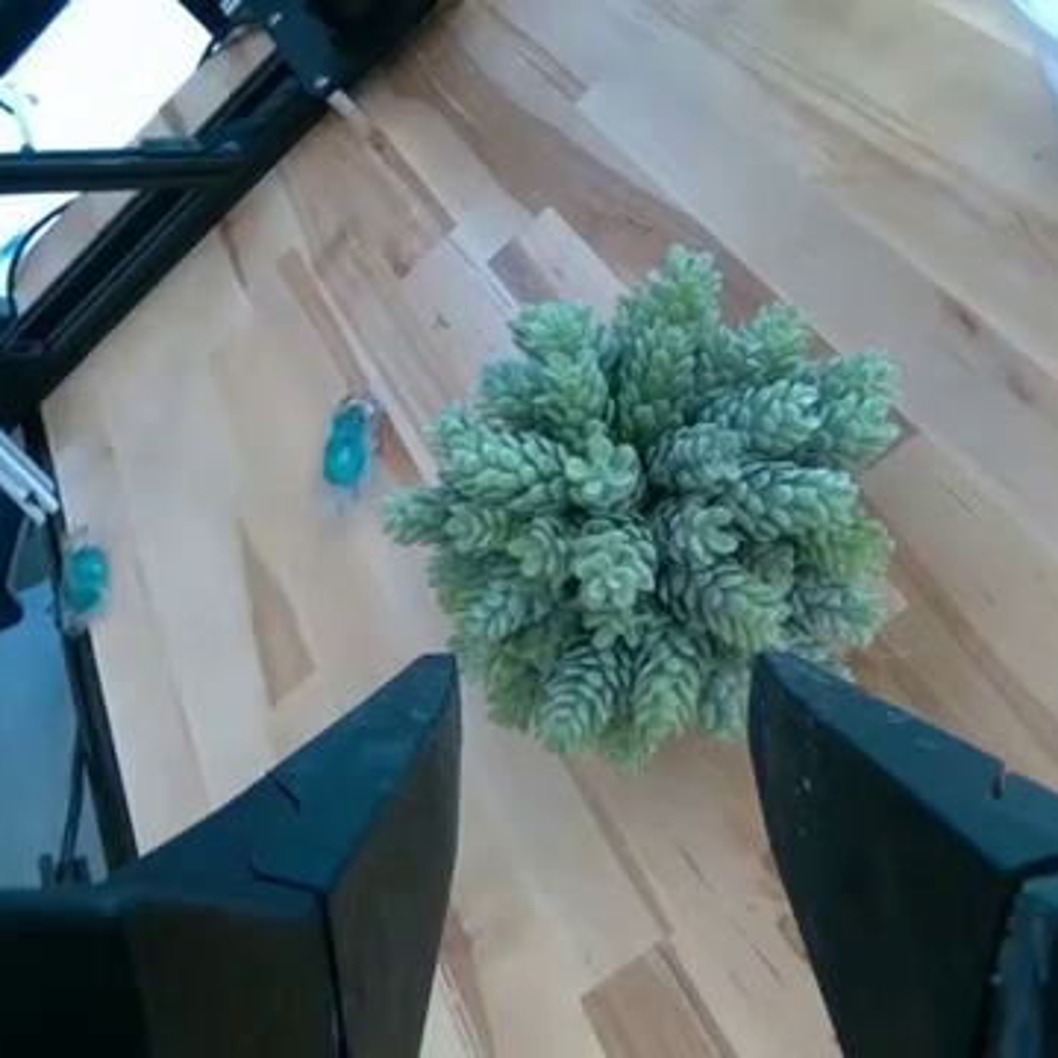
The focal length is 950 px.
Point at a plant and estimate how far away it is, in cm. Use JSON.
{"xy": [645, 527], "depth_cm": 25.1}
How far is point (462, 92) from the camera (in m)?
0.564
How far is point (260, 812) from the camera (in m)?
0.067
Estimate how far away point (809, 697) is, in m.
0.091
